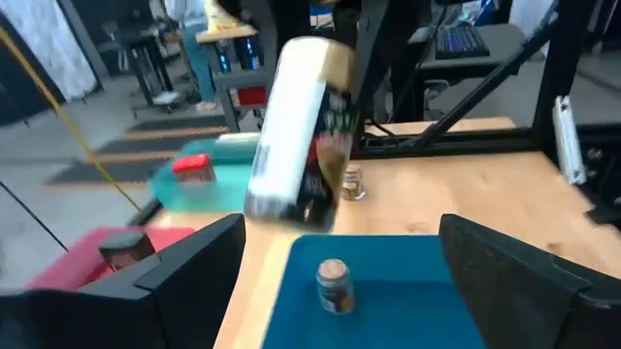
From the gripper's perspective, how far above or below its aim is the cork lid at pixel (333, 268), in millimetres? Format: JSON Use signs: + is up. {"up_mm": -156}
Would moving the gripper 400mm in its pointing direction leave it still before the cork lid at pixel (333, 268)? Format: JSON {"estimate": false}
